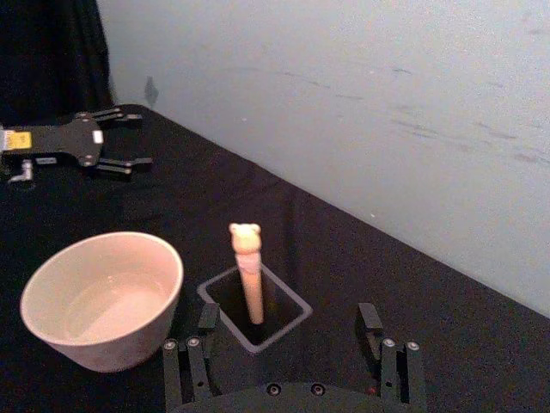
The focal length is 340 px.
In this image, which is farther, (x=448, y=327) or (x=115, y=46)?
(x=115, y=46)

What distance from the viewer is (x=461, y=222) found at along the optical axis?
419 millimetres

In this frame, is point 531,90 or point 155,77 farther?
point 155,77

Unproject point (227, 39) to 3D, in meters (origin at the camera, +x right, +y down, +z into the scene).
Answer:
(-0.079, -0.288, 0.579)

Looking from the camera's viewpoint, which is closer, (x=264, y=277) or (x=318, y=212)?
(x=264, y=277)

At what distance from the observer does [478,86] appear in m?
0.352

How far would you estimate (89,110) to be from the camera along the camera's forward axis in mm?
939

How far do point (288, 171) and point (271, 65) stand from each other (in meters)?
0.176

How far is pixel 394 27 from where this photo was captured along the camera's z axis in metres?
0.387

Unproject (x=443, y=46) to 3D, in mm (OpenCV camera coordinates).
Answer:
(183, -172, 360)

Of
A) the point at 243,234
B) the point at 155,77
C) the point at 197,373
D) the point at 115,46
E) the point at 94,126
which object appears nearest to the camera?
the point at 197,373

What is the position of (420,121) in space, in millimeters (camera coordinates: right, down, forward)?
(178, -103, 408)

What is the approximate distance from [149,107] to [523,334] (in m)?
0.863

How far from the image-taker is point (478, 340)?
1.153 feet

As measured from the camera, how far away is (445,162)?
40.6 centimetres

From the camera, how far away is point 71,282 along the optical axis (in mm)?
331

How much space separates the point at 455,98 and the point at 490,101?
0.034 meters

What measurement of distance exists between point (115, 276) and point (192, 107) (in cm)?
46.6

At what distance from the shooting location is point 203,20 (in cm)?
60.0

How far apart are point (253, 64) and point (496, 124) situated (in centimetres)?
37.0

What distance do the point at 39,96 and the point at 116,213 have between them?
2.029 feet

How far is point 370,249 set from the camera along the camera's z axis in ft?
1.500

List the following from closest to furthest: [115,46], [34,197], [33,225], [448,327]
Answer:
[448,327]
[33,225]
[34,197]
[115,46]
